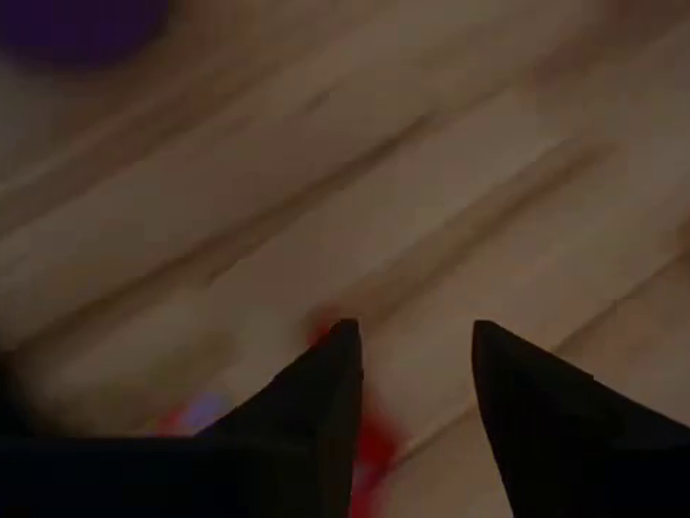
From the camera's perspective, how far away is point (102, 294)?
0.24 meters

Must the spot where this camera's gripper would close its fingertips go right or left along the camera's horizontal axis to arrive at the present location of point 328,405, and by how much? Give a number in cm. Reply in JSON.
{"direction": "left", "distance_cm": 2.0}

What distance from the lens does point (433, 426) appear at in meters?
0.25

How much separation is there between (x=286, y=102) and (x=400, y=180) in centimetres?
7.1

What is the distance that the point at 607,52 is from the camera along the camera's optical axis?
0.834 ft

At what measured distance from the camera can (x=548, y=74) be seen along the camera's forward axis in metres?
0.25

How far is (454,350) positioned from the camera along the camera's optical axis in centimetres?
24.8

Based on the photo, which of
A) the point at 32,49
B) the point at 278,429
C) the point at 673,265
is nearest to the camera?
the point at 278,429

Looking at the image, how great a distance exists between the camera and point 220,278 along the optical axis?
0.24 metres

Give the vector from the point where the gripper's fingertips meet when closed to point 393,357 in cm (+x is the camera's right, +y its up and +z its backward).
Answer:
(0.8, -3.2, -13.8)

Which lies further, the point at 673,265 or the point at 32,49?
the point at 673,265

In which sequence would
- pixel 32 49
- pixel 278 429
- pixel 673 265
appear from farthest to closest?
pixel 673 265 → pixel 32 49 → pixel 278 429

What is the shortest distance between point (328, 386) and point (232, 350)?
180 mm

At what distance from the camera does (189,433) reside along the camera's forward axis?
24.0 cm

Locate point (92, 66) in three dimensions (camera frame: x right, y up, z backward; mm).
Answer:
(-124, 95, -238)

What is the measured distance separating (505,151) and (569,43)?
73 millimetres

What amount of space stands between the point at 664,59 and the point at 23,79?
0.34 m

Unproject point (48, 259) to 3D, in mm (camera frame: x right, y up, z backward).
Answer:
(-145, 0, -237)

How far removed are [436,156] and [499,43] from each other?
73 mm

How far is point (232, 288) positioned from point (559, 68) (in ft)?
0.71

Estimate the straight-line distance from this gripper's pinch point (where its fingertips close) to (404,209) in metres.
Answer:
0.15

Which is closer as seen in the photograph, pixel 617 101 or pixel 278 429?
pixel 278 429

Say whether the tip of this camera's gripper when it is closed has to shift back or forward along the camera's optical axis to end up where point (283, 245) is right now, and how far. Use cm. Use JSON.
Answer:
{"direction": "forward", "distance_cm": 13.5}

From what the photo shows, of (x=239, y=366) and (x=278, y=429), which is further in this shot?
(x=239, y=366)

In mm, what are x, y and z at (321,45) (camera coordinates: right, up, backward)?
(-12, 112, -245)

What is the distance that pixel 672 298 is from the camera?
25.6cm

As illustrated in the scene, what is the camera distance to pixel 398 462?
0.808 ft
